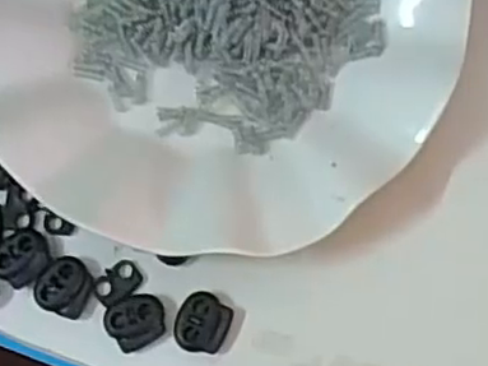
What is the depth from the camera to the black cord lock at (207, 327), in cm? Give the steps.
Edge pixels: (204, 291), (204, 353)
Real span across the line of sight ≈ 2.2 cm
Apparent span = 353 − 291 = 62 px
Focal length ≈ 860 px
Depth = focal length × real span / apparent span = 860 × 2.2 / 62 = 30.5 cm
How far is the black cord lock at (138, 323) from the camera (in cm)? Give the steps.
Edge pixels: (108, 335), (163, 306)
Real span across the line of sight ≈ 2.2 cm
Apparent span = √((163 − 108)² + (335 − 306)²) = 62 px
Depth = focal length × real span / apparent span = 860 × 2.2 / 62 = 30.5 cm
